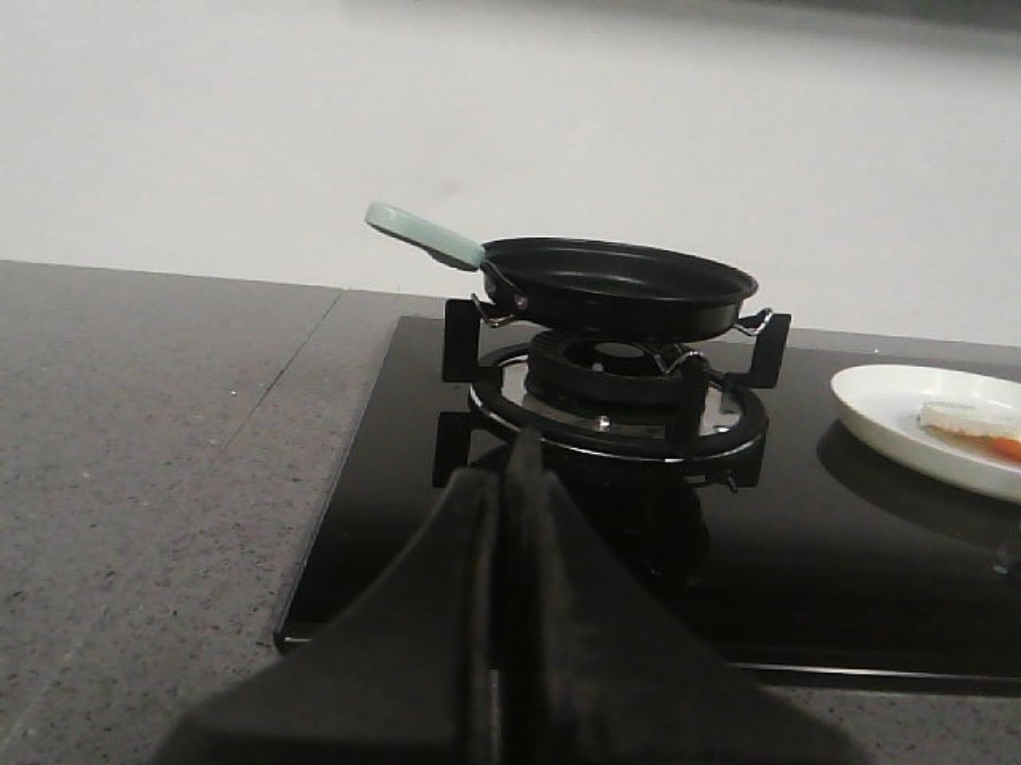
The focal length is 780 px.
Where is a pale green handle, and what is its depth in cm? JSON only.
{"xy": [455, 251], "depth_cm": 37.0}
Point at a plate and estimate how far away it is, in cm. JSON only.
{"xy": [881, 397], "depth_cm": 52.0}
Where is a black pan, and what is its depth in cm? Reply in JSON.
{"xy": [632, 279], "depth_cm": 51.6}
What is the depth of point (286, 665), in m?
0.06
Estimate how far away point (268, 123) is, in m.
0.69
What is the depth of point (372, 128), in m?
0.69
